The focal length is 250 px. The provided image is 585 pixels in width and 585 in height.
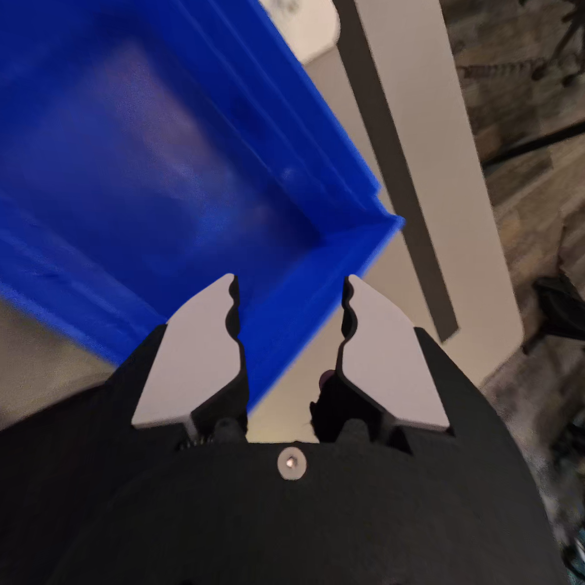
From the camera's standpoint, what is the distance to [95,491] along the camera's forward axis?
4.8 cm

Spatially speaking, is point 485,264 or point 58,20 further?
point 485,264

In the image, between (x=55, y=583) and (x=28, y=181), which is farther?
(x=28, y=181)

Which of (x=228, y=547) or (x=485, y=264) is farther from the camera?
(x=485, y=264)

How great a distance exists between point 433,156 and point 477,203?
11.4cm

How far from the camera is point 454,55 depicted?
50.85 inches

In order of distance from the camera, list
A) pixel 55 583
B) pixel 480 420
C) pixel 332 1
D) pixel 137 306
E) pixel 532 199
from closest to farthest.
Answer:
pixel 55 583
pixel 480 420
pixel 137 306
pixel 332 1
pixel 532 199

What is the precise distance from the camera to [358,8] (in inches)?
11.12

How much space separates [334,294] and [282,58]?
16.0 centimetres

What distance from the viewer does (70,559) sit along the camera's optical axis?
0.125ft

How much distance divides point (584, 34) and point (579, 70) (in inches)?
7.01

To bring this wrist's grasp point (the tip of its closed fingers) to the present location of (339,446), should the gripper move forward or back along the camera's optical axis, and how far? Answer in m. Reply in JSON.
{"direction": "back", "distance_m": 0.092}

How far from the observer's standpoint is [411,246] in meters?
0.343

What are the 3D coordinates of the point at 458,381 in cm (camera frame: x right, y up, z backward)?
(4.8, -2.6, -7.1)

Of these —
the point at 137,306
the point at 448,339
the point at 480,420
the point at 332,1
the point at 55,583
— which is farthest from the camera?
the point at 448,339

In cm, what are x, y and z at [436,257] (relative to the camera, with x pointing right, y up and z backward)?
(21.2, 5.2, -36.2)

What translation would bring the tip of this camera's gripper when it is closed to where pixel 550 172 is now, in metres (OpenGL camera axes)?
(1.796, 0.826, -1.564)

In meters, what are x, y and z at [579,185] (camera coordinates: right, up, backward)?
(2.179, 0.816, -1.864)

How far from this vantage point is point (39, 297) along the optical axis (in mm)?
129

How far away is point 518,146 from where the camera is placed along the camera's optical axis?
1.548 metres

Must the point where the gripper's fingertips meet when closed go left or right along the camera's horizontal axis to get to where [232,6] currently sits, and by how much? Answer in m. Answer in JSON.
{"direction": "left", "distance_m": 0.037}

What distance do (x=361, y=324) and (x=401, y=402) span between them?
0.103 ft

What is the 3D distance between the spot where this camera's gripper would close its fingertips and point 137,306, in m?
0.156

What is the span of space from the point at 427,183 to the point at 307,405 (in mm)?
340

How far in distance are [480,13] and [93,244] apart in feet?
7.214

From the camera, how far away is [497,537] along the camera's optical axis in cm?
4.1

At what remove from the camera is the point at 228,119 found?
23.7 centimetres
